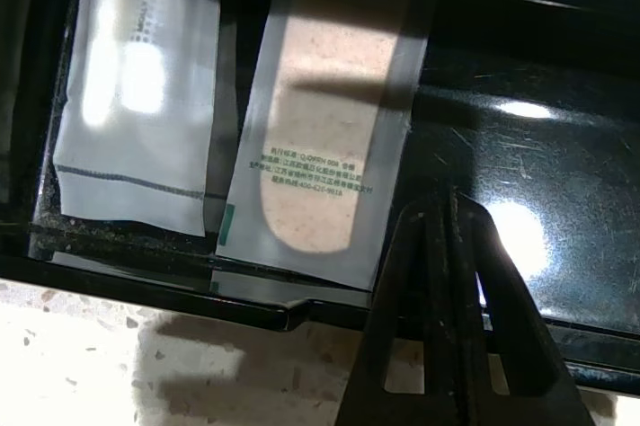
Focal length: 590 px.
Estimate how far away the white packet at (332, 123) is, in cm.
14.0
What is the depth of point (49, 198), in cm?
15.2
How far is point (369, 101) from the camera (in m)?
0.140
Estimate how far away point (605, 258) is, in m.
0.148
